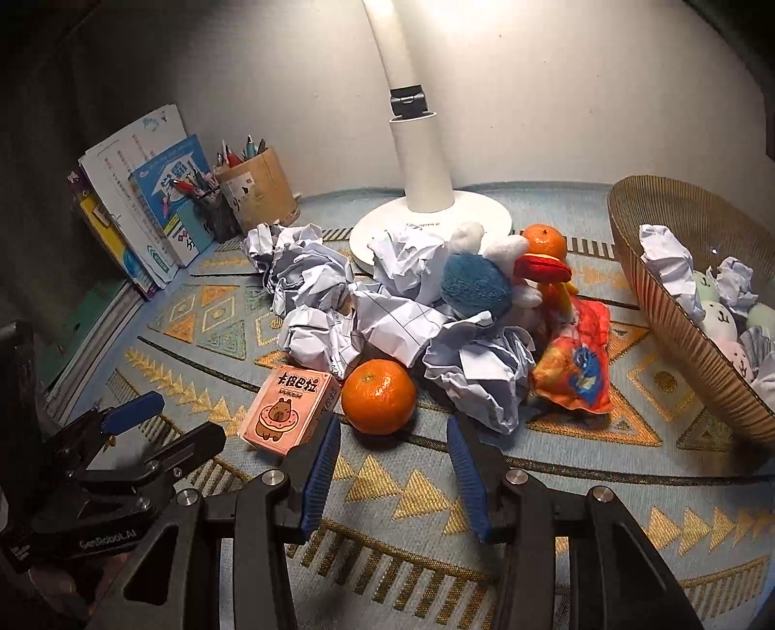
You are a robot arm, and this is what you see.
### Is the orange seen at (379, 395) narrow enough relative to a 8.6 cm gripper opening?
Yes

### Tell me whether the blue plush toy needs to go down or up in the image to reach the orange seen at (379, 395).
Down

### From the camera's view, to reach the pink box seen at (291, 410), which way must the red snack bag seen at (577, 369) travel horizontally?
Left

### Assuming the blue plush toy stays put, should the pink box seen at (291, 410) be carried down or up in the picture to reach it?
Up

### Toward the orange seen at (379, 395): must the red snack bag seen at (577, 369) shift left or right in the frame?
Left

